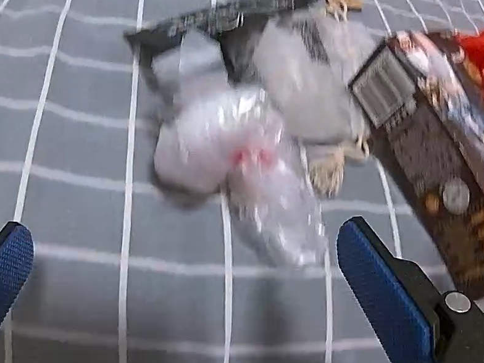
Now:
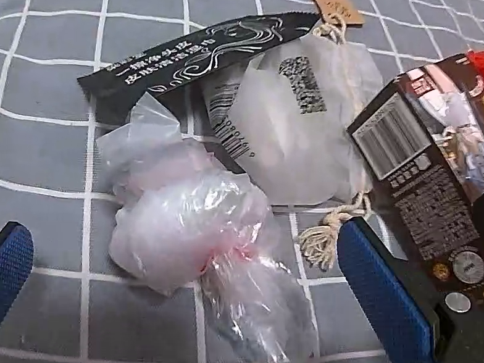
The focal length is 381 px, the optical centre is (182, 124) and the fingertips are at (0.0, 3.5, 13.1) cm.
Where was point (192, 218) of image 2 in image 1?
[228, 120]
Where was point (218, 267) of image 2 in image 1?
[246, 169]
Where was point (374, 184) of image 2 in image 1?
[371, 131]
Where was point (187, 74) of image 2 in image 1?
[219, 28]
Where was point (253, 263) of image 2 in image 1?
[275, 168]
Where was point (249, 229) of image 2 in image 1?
[273, 134]
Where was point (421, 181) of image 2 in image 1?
[411, 123]
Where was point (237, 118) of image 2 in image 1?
[258, 61]
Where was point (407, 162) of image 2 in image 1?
[398, 107]
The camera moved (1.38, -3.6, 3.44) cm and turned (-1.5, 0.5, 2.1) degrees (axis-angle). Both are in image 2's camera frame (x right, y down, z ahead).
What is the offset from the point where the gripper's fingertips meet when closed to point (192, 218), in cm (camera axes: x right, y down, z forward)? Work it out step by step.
Match in image 1: (228, 120)
Lens distortion: small
Corrected for the turn = (228, 120) rotated by (1.5, -0.5, -2.1) degrees = (224, 108)
Disparity in y = 108 - 218 = -110 px
Pixels from centre = 108 - 124 = -16 px
Depth = (focal length · move down - pixels from centre · move ahead) / disparity = (381 · (-3.6) - (-16) · 3.44) / (-110) = (-1371.6 - (-55.04)) / (-110) = -1316.56 / (-110) = 12.0 cm
Right of the camera = (x - centre x) · depth / focal length = (192 - 182) · 12.0 / 381 = 0.3 cm
Down from the camera = (y - centre y) · depth / focal length = (218 - 124) · 12.0 / 381 = 3.0 cm
From the fingertips = (right, down, depth) - fingertips = (0.3, 3.0, 12.0) - (0.0, 3.5, 13.1) = (0.3, -0.5, -1.1) cm
Between the fingers? yes
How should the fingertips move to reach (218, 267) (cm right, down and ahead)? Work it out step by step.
Match in image 1: (246, 169)
Lens distortion: small
Corrected for the turn = (246, 169) rotated by (1.5, -0.5, -2.1) degrees = (244, 157)
Disparity in y = 157 - 267 = -110 px
Pixels from centre = 157 - 124 = 33 px
Depth = (focal length · move down - pixels from centre · move ahead) / disparity = (381 · (-3.6) - 33 · 3.44) / (-110) = (-1371.6 - 113.52) / (-110) = -1485.12 / (-110) = 13.5 cm
Right of the camera ≈ 1.3 cm
Down from the camera ≈ 5.4 cm
From the fingertips = (right, down, depth) - fingertips = (1.3, 5.4, 13.5) - (0.0, 3.5, 13.1) = (1.3, 1.9, 0.4) cm
Between the fingers? no
